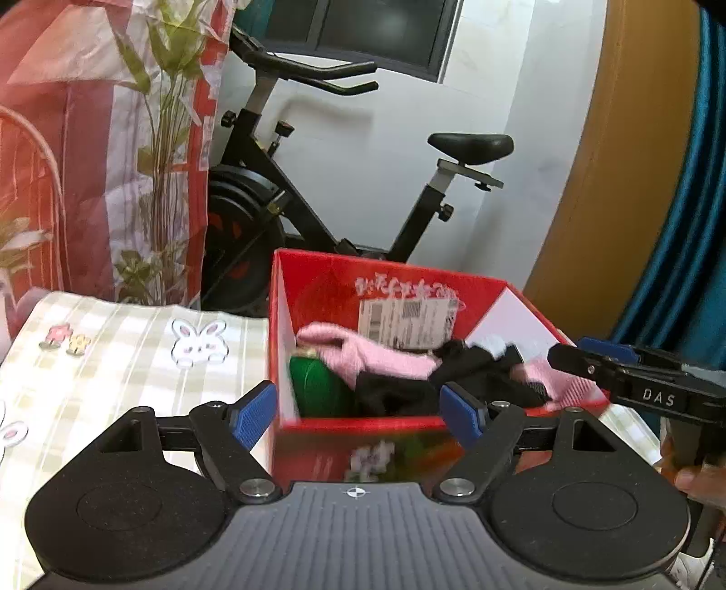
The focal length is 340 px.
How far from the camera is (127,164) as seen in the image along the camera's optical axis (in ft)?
1.596

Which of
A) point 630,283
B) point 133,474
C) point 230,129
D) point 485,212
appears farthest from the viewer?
point 485,212

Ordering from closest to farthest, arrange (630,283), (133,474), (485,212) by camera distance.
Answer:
(133,474)
(630,283)
(485,212)

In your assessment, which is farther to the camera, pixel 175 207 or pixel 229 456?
pixel 175 207

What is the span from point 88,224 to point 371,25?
3.814 feet

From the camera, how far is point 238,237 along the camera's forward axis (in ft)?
3.244

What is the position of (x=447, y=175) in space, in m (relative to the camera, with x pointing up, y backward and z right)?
(0.371, -0.899, 0.255)

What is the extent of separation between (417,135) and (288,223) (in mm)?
555

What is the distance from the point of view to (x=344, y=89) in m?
0.953

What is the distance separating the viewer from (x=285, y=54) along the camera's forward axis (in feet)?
3.237

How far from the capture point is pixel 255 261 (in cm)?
103.1

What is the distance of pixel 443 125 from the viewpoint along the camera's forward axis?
41.98 inches

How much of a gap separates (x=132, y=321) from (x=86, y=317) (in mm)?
75

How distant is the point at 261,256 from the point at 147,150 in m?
0.533

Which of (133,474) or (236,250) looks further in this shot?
(236,250)

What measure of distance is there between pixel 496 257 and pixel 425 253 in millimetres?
308

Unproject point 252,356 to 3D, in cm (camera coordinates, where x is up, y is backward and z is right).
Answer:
(-6.2, -38.9, -12.6)

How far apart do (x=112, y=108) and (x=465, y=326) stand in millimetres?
671

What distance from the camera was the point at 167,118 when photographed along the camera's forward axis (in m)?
0.546

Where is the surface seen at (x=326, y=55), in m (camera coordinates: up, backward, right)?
(0.931, -1.005, -0.119)

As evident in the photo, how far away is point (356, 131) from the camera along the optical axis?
1.076 meters

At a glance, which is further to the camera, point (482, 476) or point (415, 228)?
point (415, 228)

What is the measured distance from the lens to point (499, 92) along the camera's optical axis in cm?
99.3
